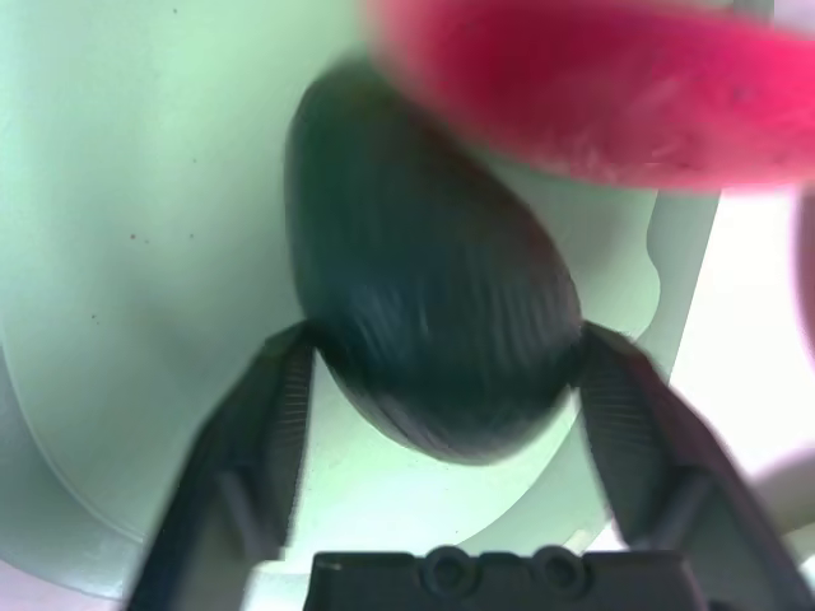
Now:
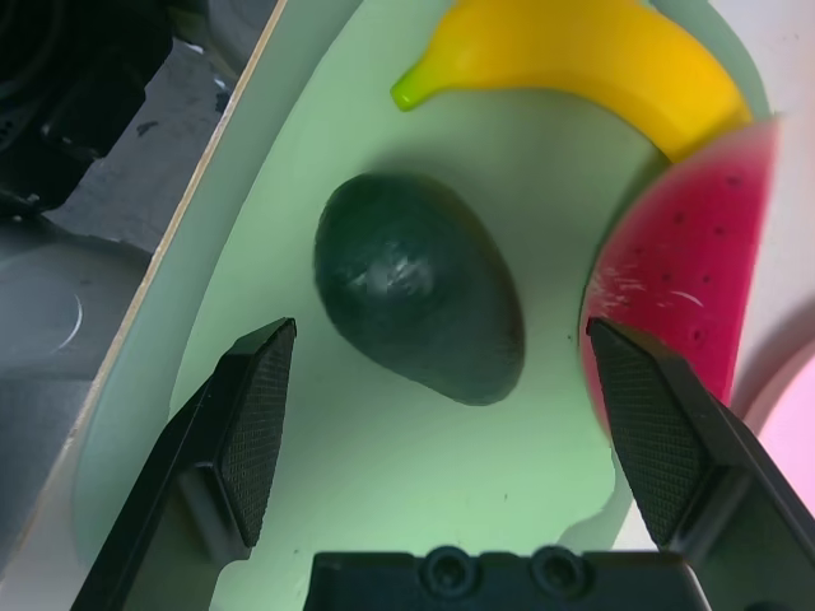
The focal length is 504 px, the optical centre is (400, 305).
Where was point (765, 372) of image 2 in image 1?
out of view
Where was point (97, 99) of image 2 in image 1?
out of view
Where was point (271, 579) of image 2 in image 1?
hidden
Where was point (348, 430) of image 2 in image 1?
[274, 290]
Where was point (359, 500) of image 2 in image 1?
[318, 377]
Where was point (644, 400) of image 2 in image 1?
on the gripper
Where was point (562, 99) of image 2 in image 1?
out of view
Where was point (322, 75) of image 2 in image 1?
out of view
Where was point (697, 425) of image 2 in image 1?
on the gripper
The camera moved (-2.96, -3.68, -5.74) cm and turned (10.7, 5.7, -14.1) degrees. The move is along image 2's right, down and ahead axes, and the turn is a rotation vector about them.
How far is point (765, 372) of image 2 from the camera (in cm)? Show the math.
Same point in image 1: out of view, so can't triangulate
Depth ≈ 22.7 cm
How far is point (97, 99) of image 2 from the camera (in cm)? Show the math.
Same point in image 1: out of view, so can't triangulate
Depth ≈ 29.6 cm
